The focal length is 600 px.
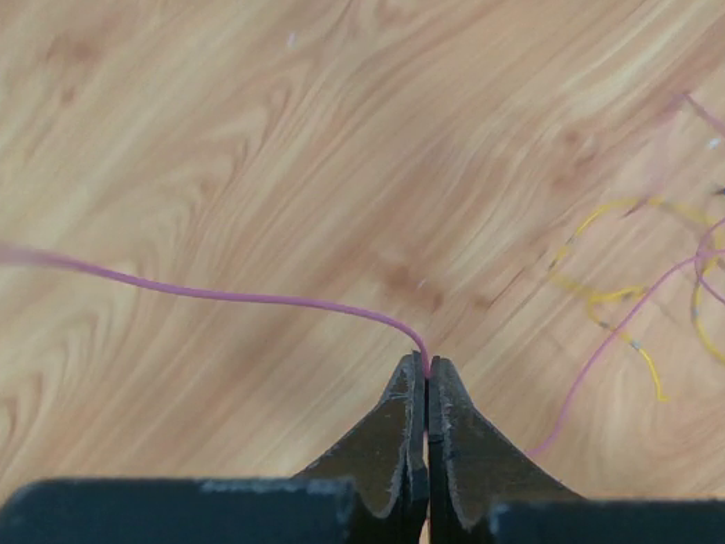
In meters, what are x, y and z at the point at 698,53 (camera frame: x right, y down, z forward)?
(0.140, -0.091, 0.237)

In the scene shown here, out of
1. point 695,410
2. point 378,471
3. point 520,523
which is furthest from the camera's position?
point 695,410

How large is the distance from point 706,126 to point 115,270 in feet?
0.86

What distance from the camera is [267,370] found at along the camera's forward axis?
0.26 metres

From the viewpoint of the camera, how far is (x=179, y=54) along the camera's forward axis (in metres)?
0.28

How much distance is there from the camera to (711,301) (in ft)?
0.77

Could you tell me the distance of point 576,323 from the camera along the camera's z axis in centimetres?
24.3

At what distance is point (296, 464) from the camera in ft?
0.86

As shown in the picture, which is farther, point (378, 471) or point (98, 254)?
point (98, 254)

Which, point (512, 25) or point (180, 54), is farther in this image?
point (180, 54)

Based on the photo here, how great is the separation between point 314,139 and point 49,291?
0.14 meters

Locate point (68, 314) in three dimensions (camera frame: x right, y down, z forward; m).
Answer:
(-0.129, 0.019, 0.280)

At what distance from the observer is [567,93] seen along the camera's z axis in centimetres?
24.6

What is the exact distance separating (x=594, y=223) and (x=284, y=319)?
13.8 centimetres

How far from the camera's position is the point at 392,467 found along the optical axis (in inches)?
3.16

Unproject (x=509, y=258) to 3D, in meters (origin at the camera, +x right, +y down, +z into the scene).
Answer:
(0.063, -0.006, 0.248)

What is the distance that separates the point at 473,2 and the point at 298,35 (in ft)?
0.25

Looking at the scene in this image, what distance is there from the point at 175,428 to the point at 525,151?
0.635 ft

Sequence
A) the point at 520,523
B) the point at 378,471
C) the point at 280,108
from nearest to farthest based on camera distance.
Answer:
the point at 520,523, the point at 378,471, the point at 280,108

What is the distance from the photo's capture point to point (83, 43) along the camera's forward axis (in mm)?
282

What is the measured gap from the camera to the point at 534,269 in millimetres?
246

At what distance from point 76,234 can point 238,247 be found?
7.4 cm
